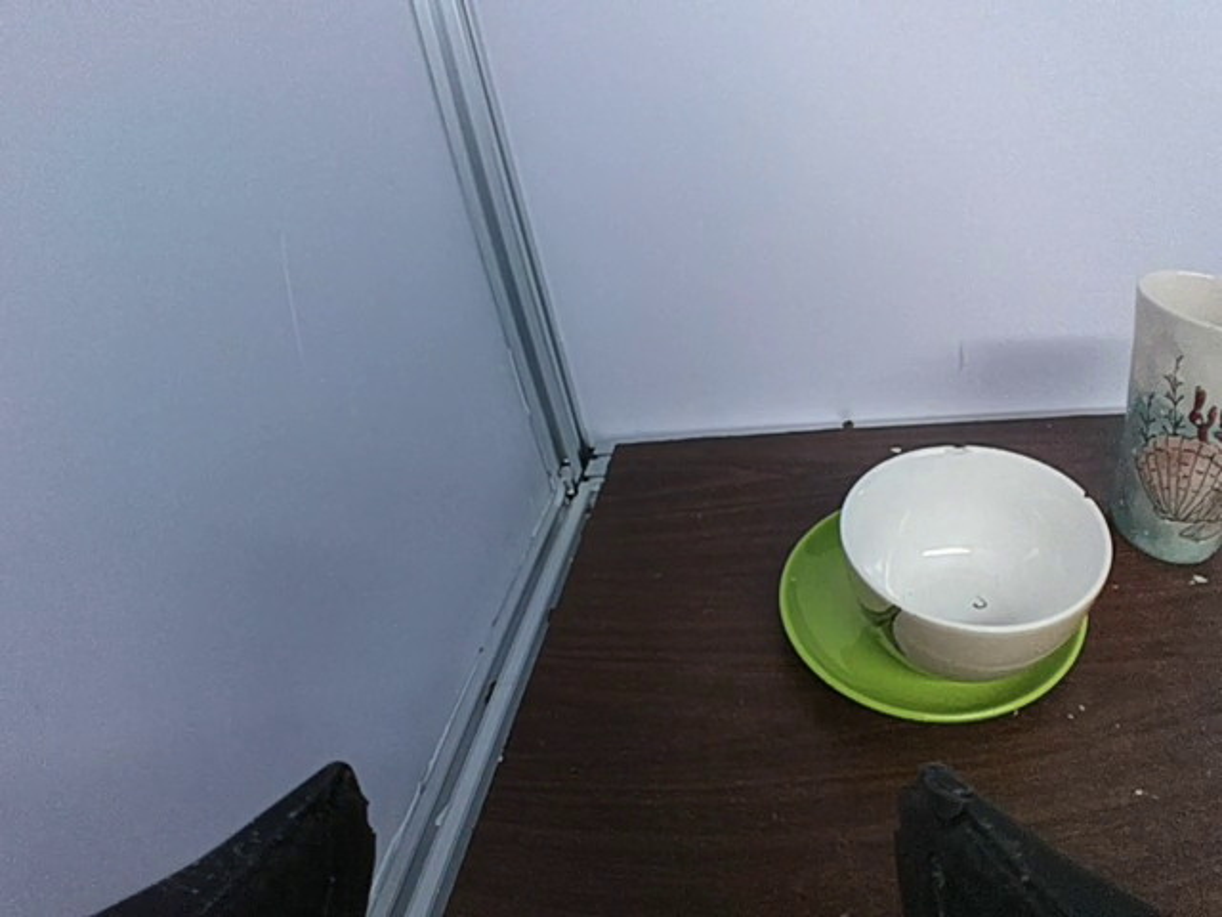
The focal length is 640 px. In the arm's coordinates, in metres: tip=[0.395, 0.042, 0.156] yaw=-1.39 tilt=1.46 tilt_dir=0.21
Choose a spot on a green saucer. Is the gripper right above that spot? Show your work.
Green saucer: at (833, 639)
Spot straight below the gripper: below the image
Offset right in the image ≈ 0.068 m
Offset up in the image ≈ 0.149 m
Image right, in the arm's axes = (cos(yaw), sin(yaw)) = (cos(-1.39), sin(-1.39)) = (0.180, -0.984)
Image up, in the arm's axes = (-sin(yaw), cos(yaw)) = (0.984, 0.180)
Move = offset right * image right + offset up * image up = 0.068 * (0.180, -0.984) + 0.149 * (0.984, 0.180) = (0.159, -0.040) m
Goal = tip + move = (0.395, 0.042) + (0.159, -0.040) = (0.554, 0.002) m
Distance to move = sqrt(0.159^2 + (-0.040)^2) = 0.164 m
Lined up (within 0.02 m)? 0.164 >= 0.02, so no
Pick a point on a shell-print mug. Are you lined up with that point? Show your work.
Shell-print mug: at (1169, 476)
Spot straight below the gripper: below the image
Offset right in the image ≈ 0.258 m
Offset up in the image ≈ 0.160 m
Image right, in the arm's axes = (cos(yaw), sin(yaw)) = (cos(-1.39), sin(-1.39)) = (0.180, -0.984)
Image up, in the arm's axes = (-sin(yaw), cos(yaw)) = (0.984, 0.180)
Move = offset right * image right + offset up * image up = 0.258 * (0.180, -0.984) + 0.160 * (0.984, 0.180) = (0.204, -0.225) m
Goal = tip + move = (0.395, 0.042) + (0.204, -0.225) = (0.599, -0.183) m
Distance to move = sqrt(0.204^2 + (-0.225)^2) = 0.304 m
Lined up (within 0.02 m)? 0.304 >= 0.02, so no
